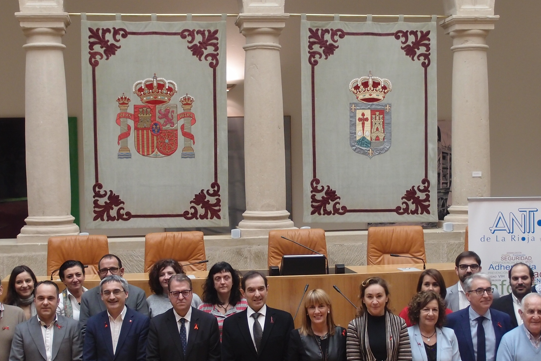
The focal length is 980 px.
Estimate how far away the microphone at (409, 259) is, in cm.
876.0
